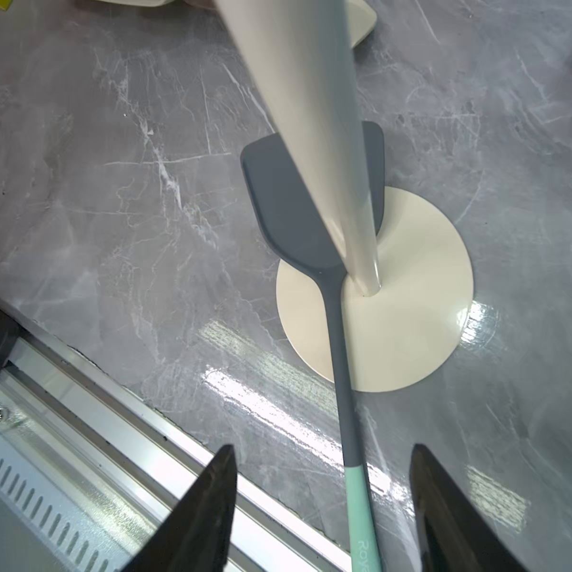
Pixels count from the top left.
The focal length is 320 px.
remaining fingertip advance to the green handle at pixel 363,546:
4.6 centimeters
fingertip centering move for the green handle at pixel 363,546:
right: 2.4 centimeters and down: 13.9 centimeters
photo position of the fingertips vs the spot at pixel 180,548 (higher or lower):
higher
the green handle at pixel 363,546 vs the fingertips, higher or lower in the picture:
lower
